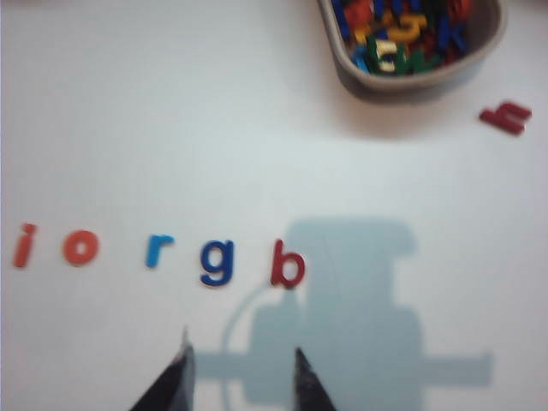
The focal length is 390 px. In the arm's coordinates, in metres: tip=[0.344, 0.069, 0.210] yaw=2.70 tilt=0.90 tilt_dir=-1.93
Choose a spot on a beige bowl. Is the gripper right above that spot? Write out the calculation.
Beige bowl: at (485, 26)
Going straight down, the gripper lands at: (293, 348)
Gap right in the image ≈ 0.134 m
Gap up in the image ≈ 0.214 m
Image right, in the arm's axes = (cos(yaw), sin(yaw)) = (cos(2.70), sin(2.70)) = (-0.904, 0.427)
Image up, in the arm's axes = (-sin(yaw), cos(yaw)) = (-0.427, -0.904)
Move = gap right × image right + gap up × image up = 0.134 × (-0.904, 0.427) + 0.214 × (-0.427, -0.904) = (-0.213, -0.136) m
Target = tip + move = (0.344, 0.069) + (-0.213, -0.136) = (0.131, -0.067) m
Length of the move = √((-0.213)² + (-0.136)²) = 0.253 m
Lined up (within 0.02 m)? 0.253 ≥ 0.02, so no
